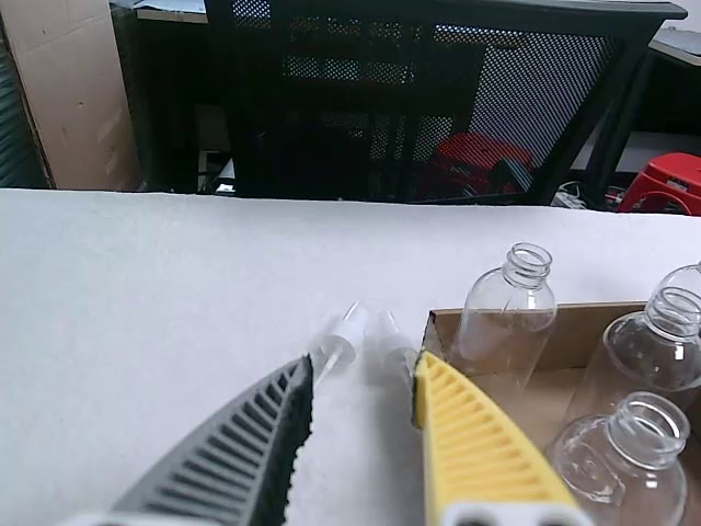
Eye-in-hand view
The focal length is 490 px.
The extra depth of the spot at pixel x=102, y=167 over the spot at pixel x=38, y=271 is 97.4cm.
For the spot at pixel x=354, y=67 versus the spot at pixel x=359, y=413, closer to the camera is the spot at pixel x=359, y=413.
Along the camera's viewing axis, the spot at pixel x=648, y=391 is 22.9cm out.
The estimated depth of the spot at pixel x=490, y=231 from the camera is 48.9cm.
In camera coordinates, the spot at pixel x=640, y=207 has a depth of 181.1cm.
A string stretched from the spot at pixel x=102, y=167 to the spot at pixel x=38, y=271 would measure 110.2cm.
